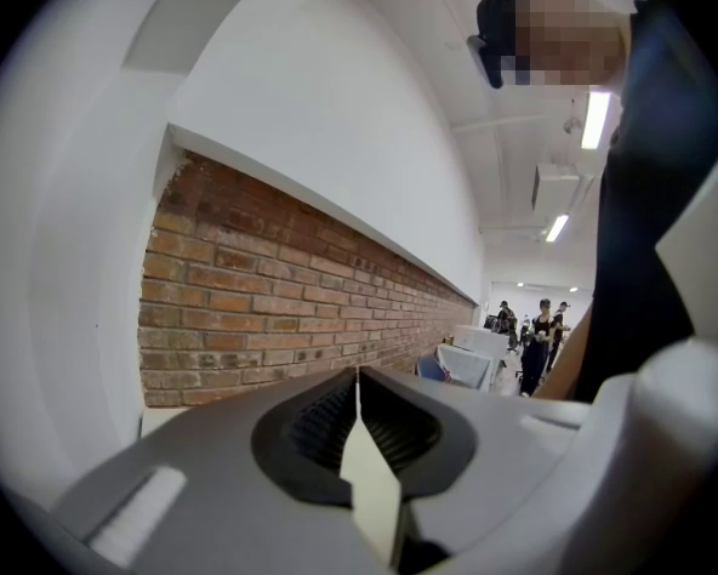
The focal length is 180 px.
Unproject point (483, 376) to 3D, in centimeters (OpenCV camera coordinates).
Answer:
(124.0, 88.9, 153.2)

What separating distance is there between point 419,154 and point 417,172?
0.14 meters

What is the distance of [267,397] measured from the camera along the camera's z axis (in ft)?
0.23

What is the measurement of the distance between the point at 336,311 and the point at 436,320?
139.2cm

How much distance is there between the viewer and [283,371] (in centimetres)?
58.6

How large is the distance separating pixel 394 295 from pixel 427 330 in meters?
0.76

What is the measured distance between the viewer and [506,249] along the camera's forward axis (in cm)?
374.2

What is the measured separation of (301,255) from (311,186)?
0.24 meters

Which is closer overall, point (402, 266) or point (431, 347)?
point (402, 266)

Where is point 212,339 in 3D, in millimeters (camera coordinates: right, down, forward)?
(-400, 145, 410)

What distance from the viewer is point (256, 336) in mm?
508

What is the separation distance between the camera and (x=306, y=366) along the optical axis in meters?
0.66

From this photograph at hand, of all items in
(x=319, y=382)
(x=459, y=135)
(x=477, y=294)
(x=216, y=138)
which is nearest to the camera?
(x=319, y=382)

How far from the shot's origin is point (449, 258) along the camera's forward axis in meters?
1.46

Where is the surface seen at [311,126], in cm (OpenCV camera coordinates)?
(-12.8, -44.3, 39.3)

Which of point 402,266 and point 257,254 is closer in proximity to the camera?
point 257,254

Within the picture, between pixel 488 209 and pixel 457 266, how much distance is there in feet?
7.08

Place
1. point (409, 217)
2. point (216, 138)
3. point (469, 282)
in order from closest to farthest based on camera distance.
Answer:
point (216, 138)
point (409, 217)
point (469, 282)

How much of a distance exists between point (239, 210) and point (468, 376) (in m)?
2.23

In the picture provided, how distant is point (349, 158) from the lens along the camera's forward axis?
1.694 ft

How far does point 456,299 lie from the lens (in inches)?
97.00

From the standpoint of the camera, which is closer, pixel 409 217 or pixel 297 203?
pixel 297 203

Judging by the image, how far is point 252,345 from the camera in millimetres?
500
